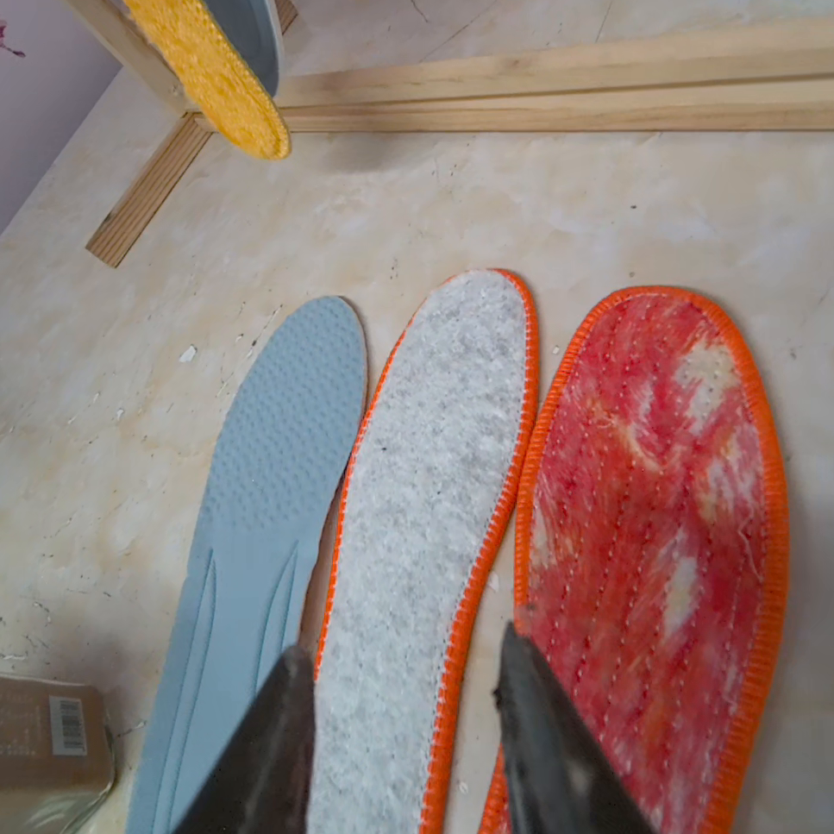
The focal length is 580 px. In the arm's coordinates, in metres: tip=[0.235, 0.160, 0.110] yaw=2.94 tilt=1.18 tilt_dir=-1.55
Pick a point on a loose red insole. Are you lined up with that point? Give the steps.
Loose red insole: pixel (645, 492)
Where the gripper would land if lowered vertically: (571, 739)
Gap right in the picture ≈ 0.035 m
Gap up in the picture ≈ 0.057 m
Picture right, in the arm's axes = (cos(yaw), sin(yaw)) = (cos(2.94), sin(2.94)) = (-0.980, 0.200)
Picture up, in the arm's axes = (-sin(yaw), cos(yaw)) = (-0.200, -0.980)
Move = gap right * picture right + gap up * picture up = 0.035 * (-0.980, 0.200) + 0.057 * (-0.200, -0.980) = (-0.046, -0.049) m
New position = tip + move = (0.235, 0.160) + (-0.046, -0.049) = (0.189, 0.111) m
Distance to move = sqrt((-0.046)^2 + (-0.049)^2) = 0.067 m
Lined up (within 0.02 m)? 0.067 >= 0.02, so no
